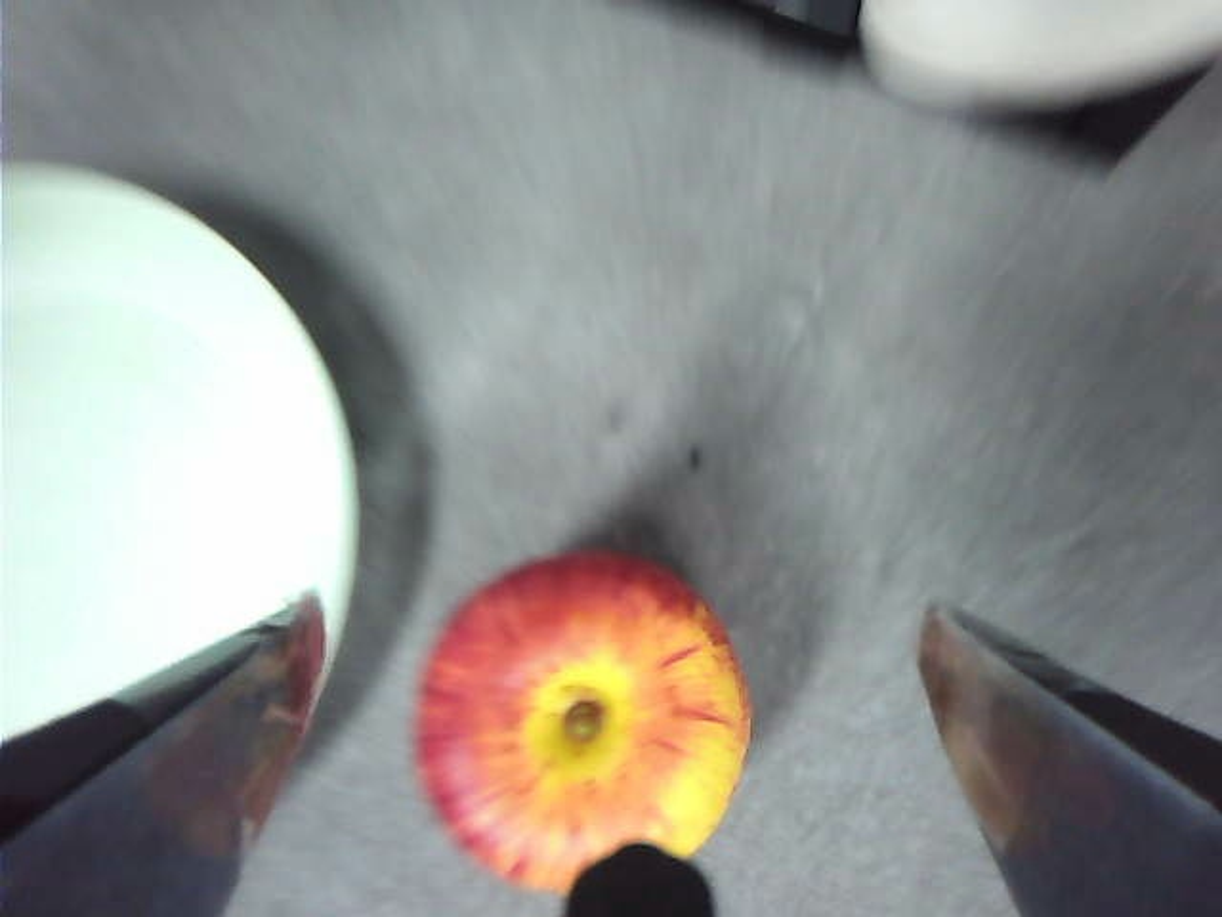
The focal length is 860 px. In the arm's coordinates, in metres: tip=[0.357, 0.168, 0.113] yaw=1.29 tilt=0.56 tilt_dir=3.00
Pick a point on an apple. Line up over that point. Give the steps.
Apple: at (583, 717)
Going straight down, the gripper lands at: (640, 621)
Offset right in the picture ~ -0.011 m
Offset up in the picture ~ -0.019 m
Picture right, in the arm's axes = (cos(yaw), sin(yaw)) = (cos(1.29), sin(1.29)) = (0.277, 0.961)
Picture up, in the arm's axes = (-sin(yaw), cos(yaw)) = (-0.961, 0.277)
Move = offset right * picture right + offset up * picture up = -0.011 * (0.277, 0.961) + (-0.019) * (-0.961, 0.277) = (0.015, -0.016) m
New position = tip + move = (0.357, 0.168) + (0.015, -0.016) = (0.372, 0.152) m
Length of the move = sqrt(0.015**2 + (-0.016)**2) = 0.022 m
Lined up already (within 0.02 m)? 0.022 >= 0.02, so no
